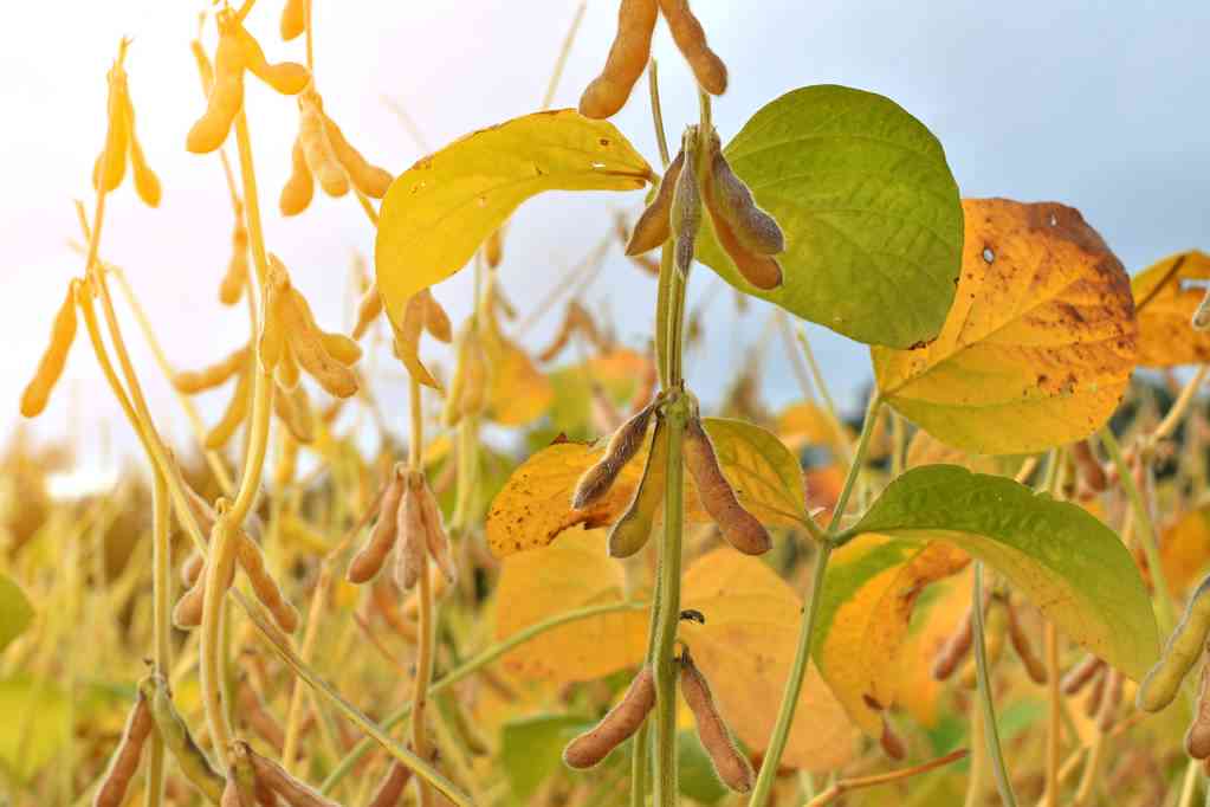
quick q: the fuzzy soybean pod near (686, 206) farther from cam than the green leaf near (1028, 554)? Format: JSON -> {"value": false}
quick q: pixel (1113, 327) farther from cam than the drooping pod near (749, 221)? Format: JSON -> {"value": true}
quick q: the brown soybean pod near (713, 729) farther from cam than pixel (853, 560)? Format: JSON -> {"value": false}
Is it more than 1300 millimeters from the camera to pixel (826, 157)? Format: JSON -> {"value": false}
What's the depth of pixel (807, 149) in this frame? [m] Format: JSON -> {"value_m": 0.643}
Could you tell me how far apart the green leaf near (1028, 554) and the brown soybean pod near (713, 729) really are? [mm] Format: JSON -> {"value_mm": 144}
